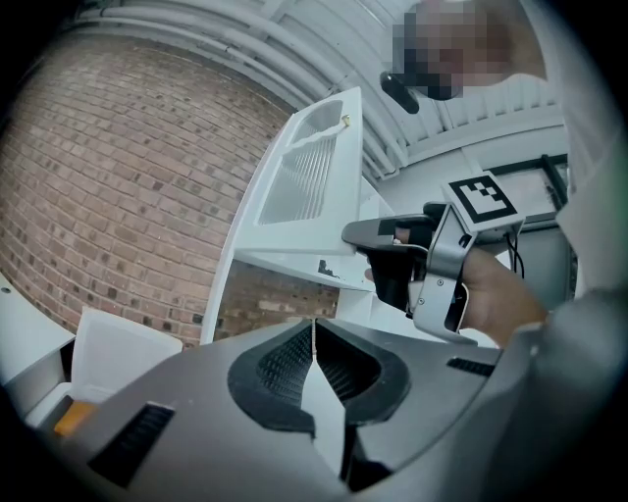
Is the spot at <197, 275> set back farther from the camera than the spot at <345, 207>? Yep.
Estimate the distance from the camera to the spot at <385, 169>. 141.5 cm.
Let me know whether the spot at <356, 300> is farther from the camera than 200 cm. Nope.
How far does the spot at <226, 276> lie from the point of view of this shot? 33.6 cm.
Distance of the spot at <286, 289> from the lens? 78.0 cm.
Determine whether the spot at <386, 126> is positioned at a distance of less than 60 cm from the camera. Nope.
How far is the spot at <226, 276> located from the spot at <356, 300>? 70.6 cm.
